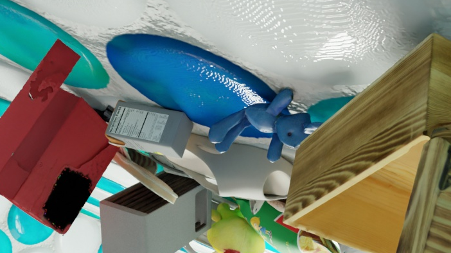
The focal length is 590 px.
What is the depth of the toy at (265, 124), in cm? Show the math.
Edge pixels: (208, 137), (321, 123)
Physical span ≈ 14.1 cm
Span in the image = sqrt((321 - 208)^2 + (137 - 123)^2) = 114 px
Depth = focal length * physical span / span in the image = 590 * 14.1 / 114 = 73.0 cm
